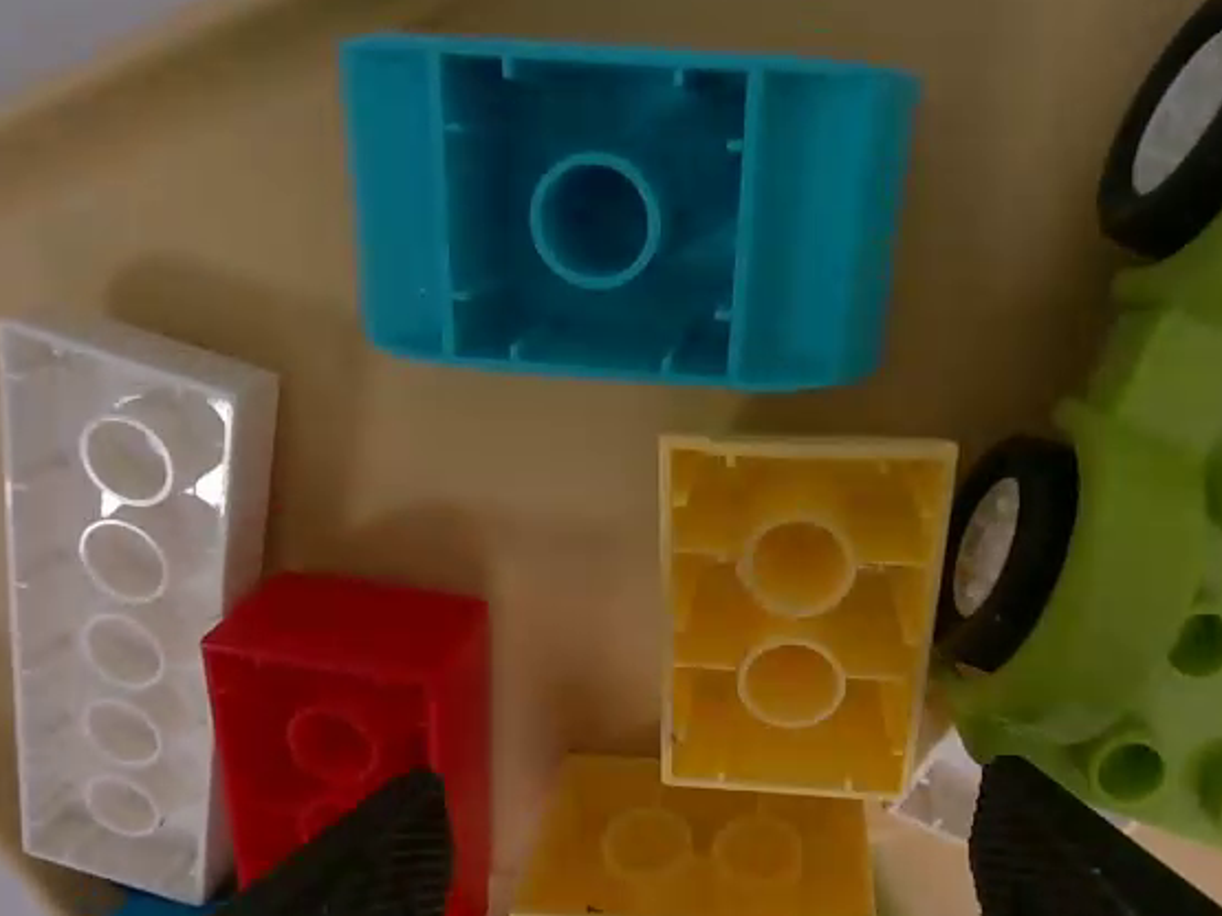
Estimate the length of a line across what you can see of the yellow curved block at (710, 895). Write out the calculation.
Real span ≈ 4.8 cm
Edges: (525, 878), (875, 912)
Span in pixels = √((875 - 525)² + (912 - 878)²) = 352 px
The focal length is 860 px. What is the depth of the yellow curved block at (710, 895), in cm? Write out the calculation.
Distance from the camera = focal length · real span / span in pixels = 860 · 4.8 / 352 = 11.7 cm
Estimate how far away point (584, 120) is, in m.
0.09
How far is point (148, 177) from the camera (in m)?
0.11
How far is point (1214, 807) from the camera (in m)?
0.10
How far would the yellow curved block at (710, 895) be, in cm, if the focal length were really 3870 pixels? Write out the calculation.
Distance from the camera = focal length · real span / span in pixels = 3870 · 4.8 / 352 = 52.8 cm
